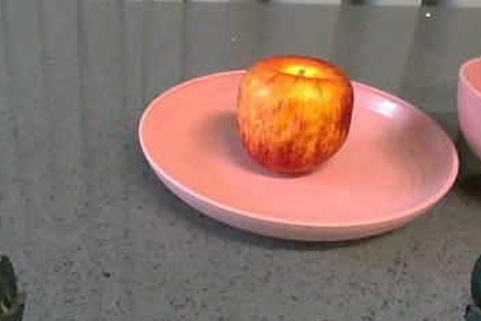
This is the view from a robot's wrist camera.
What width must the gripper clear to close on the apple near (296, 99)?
roughly 0.066 m
